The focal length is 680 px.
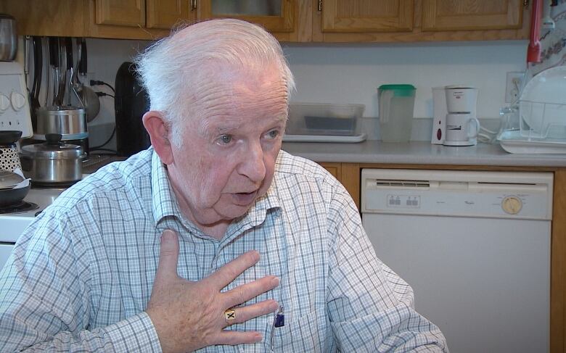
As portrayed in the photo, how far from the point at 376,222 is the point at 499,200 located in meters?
0.47

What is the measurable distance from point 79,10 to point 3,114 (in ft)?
1.58

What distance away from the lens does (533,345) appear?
2.58 meters

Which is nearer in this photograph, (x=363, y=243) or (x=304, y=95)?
(x=363, y=243)

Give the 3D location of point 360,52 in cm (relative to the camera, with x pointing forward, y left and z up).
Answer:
(327, -37, 60)

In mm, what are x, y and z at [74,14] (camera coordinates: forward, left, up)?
(2443, 755, 588)

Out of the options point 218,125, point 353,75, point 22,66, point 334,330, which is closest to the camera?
point 218,125

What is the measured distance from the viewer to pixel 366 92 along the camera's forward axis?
3.29 m

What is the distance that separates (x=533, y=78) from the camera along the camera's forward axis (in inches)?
113

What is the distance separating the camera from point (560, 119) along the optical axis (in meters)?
2.78

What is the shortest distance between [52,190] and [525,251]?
1.71 m

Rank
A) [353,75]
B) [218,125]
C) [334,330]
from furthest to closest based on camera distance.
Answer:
[353,75], [334,330], [218,125]

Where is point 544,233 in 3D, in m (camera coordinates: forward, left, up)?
(2.54, -0.98, -0.22)

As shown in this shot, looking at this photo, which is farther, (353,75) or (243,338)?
(353,75)

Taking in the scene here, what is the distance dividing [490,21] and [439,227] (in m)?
0.89

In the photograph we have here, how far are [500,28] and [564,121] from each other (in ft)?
1.51

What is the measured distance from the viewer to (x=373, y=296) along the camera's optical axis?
4.10 feet

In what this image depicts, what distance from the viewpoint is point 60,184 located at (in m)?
2.09

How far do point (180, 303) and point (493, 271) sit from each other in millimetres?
1754

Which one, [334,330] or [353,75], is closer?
[334,330]

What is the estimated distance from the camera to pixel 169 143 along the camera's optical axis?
3.90ft

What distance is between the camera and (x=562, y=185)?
8.24 feet

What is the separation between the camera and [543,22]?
2.94 metres
